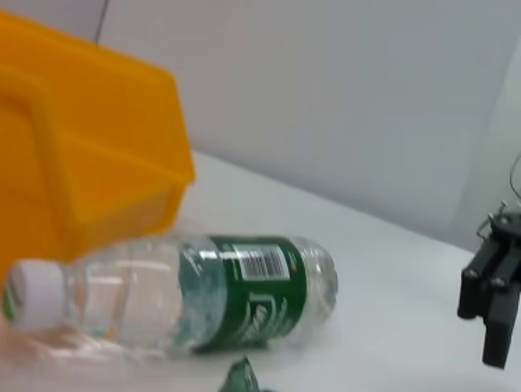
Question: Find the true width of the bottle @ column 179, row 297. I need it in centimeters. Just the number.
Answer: 6.1

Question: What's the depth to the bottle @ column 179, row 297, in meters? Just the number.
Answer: 0.416

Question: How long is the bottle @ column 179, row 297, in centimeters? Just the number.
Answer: 17.9

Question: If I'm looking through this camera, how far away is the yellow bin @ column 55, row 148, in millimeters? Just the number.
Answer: 411

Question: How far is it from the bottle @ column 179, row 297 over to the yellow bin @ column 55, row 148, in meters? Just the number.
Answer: 0.093

